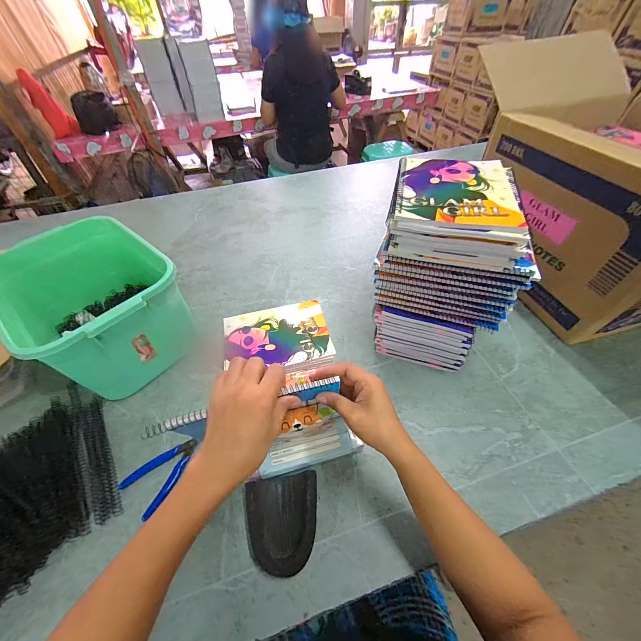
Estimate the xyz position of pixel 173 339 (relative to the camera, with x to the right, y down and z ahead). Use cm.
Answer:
(-27.4, 3.6, 52.0)

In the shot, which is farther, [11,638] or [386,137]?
[386,137]

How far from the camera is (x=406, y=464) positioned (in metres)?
0.297

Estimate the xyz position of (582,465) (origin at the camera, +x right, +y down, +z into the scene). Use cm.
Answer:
(39.7, 21.9, 42.2)

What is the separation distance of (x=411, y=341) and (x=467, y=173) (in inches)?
10.87

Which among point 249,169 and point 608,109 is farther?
point 249,169

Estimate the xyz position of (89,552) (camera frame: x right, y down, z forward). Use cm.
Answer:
(-31.8, 31.9, 38.4)

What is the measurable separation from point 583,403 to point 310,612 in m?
0.527

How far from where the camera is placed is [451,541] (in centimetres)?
28.8

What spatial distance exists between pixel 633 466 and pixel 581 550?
3.875 feet

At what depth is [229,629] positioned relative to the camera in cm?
32.8

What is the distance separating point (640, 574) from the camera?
1.054 meters

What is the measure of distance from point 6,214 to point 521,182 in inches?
110.61

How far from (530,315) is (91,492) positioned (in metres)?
0.864

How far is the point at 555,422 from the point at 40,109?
264.5 cm

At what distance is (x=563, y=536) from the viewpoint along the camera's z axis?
1.174 metres

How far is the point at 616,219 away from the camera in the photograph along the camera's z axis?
42.7cm

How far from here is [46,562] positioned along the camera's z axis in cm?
37.0

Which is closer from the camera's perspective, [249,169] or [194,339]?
[194,339]

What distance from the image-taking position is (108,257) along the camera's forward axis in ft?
2.059

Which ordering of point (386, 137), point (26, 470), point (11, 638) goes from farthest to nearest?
point (386, 137) → point (26, 470) → point (11, 638)

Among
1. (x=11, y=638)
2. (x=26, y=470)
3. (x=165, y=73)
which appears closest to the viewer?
(x=11, y=638)

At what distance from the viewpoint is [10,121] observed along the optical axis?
1.554 metres
